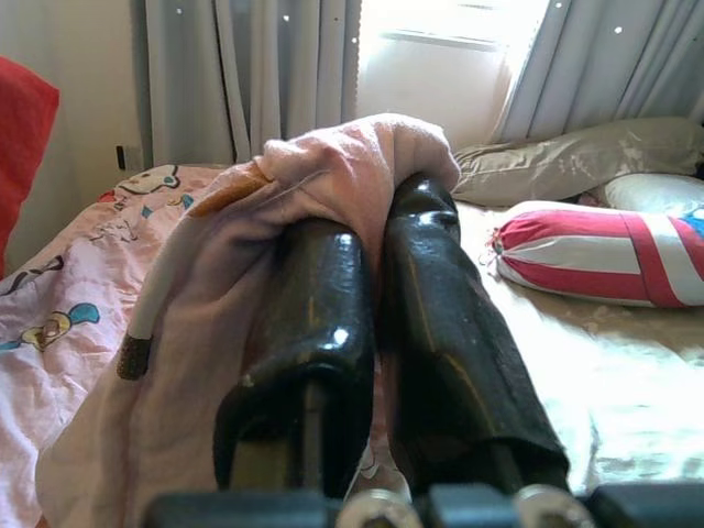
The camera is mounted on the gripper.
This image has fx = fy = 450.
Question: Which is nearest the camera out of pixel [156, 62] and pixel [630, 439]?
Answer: pixel [630, 439]

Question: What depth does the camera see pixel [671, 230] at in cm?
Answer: 93.7

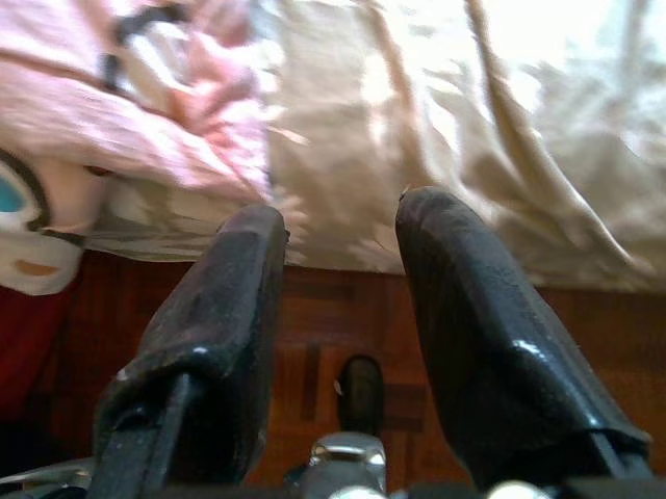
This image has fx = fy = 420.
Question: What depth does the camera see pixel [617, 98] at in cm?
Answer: 29.3

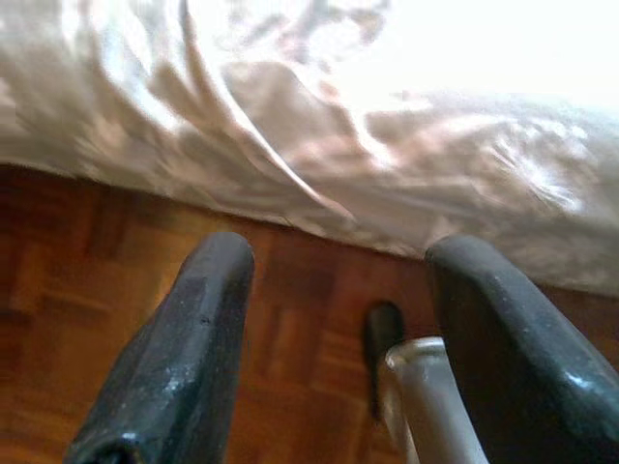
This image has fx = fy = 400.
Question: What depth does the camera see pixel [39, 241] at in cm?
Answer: 87.1

